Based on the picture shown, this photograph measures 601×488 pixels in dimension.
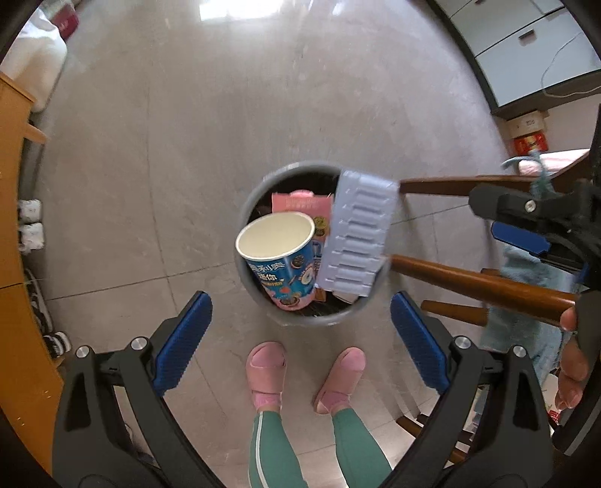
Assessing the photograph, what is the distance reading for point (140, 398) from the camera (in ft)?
0.142

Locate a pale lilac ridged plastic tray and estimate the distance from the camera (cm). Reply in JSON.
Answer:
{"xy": [357, 233], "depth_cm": 27.6}

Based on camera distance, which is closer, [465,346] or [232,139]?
[465,346]

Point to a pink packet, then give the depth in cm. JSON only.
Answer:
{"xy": [301, 203], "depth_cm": 29.1}

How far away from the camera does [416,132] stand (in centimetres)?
60.7

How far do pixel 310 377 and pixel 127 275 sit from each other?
560mm

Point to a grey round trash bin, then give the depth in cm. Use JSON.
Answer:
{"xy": [250, 199], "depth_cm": 30.6}

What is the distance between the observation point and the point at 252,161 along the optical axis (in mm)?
505

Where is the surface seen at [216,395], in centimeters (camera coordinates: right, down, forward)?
(-24.4, 45.3, 49.0)

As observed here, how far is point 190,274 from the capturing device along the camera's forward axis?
18.85 inches

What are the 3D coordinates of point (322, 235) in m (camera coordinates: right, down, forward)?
(0.024, 0.003, 0.289)

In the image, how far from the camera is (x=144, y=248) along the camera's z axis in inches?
17.77

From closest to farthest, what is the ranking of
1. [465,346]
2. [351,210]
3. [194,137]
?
[465,346], [351,210], [194,137]

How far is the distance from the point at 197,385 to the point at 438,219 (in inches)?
34.03

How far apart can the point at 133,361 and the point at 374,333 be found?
638 millimetres

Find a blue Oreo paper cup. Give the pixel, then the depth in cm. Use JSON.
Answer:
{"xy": [280, 255], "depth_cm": 22.9}

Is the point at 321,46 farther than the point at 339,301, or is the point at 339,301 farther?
the point at 321,46

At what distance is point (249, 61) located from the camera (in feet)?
1.610

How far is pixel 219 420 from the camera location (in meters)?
0.490

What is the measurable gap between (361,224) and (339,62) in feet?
1.912

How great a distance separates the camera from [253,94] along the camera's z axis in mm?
498
